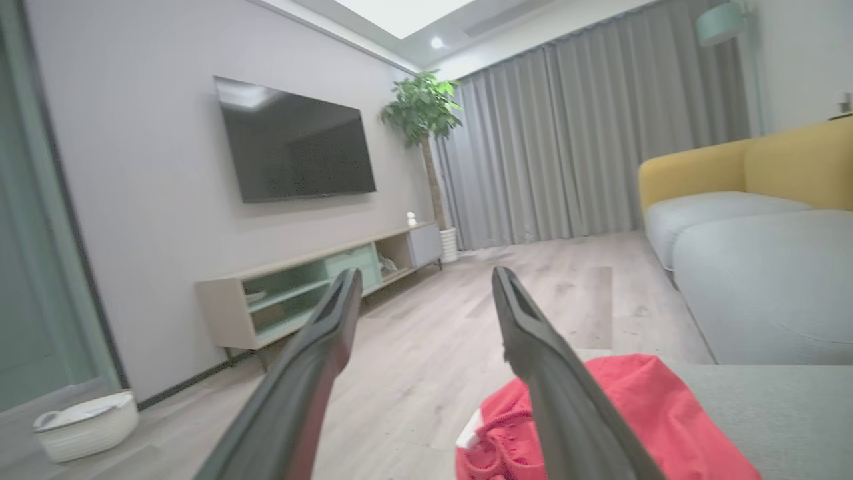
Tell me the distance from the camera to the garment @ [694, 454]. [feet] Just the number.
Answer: 0.7
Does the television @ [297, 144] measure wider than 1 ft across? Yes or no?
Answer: yes
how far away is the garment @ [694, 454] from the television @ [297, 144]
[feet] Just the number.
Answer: 8.1
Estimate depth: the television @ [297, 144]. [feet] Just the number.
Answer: 7.4
